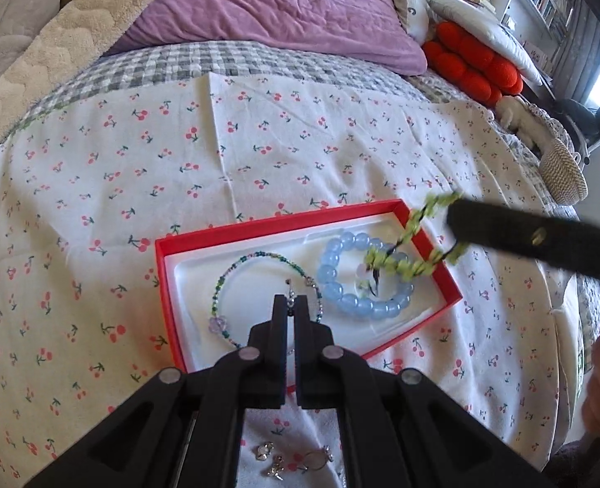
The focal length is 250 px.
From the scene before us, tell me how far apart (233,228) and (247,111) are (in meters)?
0.173

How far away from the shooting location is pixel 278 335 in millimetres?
89

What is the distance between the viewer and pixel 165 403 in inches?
2.05

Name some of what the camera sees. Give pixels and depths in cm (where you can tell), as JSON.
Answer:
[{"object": "red box", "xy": [167, 293], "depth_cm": 11.6}, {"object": "purple duvet", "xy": [267, 11]}, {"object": "thin green beaded bracelet", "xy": [234, 268]}, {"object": "blue bead bracelet", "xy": [341, 302]}, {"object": "small earring", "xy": [291, 291]}]

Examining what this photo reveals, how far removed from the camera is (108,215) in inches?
6.42

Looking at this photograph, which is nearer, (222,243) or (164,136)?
(222,243)

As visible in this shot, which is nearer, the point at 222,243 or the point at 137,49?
the point at 222,243

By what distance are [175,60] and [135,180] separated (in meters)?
0.206

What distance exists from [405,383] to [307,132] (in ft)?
0.889

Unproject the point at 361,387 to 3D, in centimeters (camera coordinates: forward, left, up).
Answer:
(6.3, -1.8, -4.1)

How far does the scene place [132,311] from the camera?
0.445 ft

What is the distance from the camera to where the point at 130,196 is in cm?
17.6

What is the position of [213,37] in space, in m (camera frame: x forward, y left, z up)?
(0.337, 0.156, 0.384)

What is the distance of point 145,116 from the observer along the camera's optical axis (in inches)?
8.05

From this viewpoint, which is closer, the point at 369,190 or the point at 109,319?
the point at 109,319

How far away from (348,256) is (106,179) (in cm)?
22.3

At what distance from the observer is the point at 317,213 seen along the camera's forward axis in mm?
159

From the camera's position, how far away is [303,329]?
95 mm
